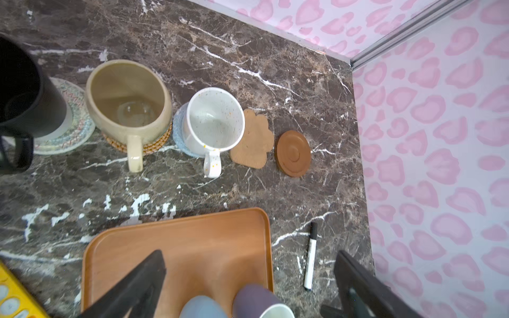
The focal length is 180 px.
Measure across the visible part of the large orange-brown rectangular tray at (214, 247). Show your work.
Actual size ≈ 31.4 cm
Opposite edges: (82, 272), (271, 260)
Size in the image = sqrt((271 - 82)^2 + (272 - 260)^2) = 189 px
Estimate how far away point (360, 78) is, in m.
0.66
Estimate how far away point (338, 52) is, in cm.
61.9
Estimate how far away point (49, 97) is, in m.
0.20
